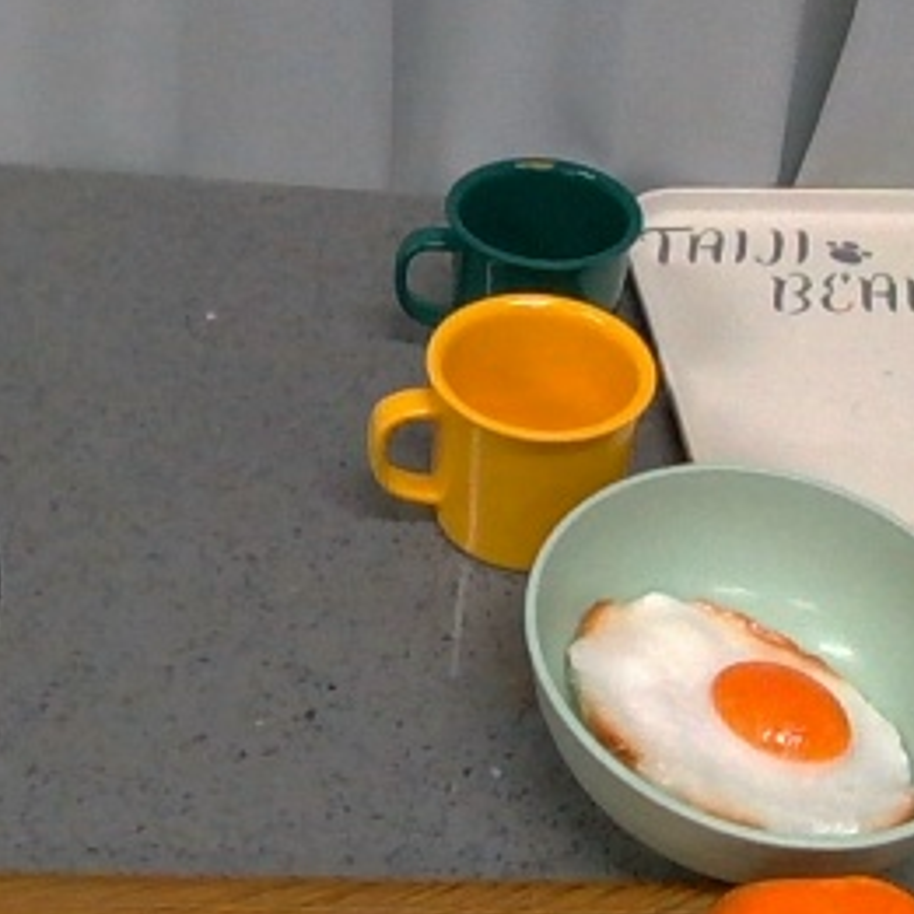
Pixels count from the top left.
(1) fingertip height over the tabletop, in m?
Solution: 0.271 metres
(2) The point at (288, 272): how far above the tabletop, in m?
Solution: 0.000 metres
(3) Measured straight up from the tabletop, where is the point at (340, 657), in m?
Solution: 0.000 metres
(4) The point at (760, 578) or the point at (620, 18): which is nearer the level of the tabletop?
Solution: the point at (760, 578)
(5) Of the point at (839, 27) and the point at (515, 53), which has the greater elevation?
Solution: the point at (839, 27)
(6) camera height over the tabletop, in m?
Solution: 0.341 metres
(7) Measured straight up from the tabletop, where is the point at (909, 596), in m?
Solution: 0.045 metres
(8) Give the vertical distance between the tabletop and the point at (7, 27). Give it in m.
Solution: 0.077 metres
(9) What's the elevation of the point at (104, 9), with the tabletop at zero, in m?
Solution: 0.090 metres
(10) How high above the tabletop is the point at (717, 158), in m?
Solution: 0.036 metres
